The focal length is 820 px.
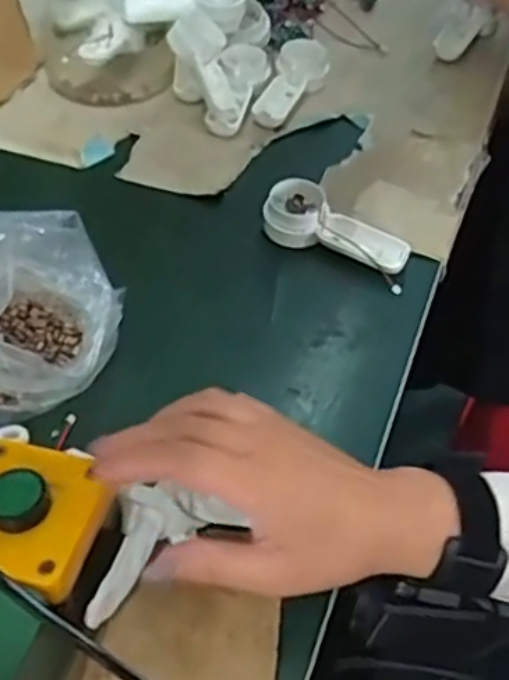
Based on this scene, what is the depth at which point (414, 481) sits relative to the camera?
0.41m

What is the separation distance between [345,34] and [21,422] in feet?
1.73

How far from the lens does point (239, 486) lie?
385 mm

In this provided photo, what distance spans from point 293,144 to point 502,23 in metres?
0.27

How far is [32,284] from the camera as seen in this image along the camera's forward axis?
1.728ft

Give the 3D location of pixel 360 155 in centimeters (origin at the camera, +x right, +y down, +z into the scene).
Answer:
(8.9, -15.4, 66.9)

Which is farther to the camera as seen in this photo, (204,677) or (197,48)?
(197,48)

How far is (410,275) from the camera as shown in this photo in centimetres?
58.0

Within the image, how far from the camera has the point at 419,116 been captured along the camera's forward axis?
708mm

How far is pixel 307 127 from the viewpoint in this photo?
699 mm

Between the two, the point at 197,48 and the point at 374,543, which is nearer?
the point at 374,543

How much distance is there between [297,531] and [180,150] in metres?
0.37

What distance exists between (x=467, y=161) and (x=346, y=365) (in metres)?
0.24

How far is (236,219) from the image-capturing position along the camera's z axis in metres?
0.62

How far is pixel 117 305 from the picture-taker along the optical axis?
20.55 inches

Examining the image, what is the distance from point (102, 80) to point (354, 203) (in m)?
0.26

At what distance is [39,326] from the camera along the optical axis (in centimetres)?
53.4

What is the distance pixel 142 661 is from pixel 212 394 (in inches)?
5.20

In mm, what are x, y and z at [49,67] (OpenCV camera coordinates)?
(-183, -245, 731)

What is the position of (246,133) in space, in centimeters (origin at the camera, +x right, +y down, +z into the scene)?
(-0.7, -17.5, 68.3)
